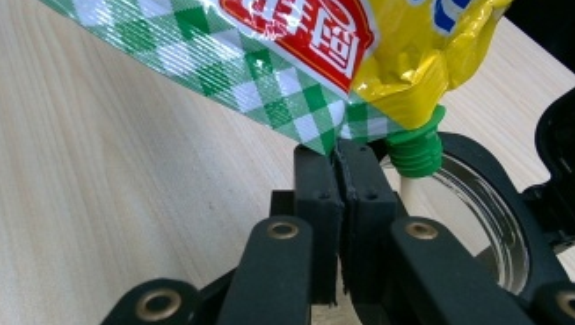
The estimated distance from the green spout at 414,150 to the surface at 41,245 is 5.8 inches.
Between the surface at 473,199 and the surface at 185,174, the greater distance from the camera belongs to the surface at 185,174.
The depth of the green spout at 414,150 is 4.2 inches.
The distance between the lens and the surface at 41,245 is 6.2 inches.
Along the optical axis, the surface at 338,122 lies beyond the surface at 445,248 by 1.1 inches.
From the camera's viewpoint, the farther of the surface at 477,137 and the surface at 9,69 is the surface at 477,137.
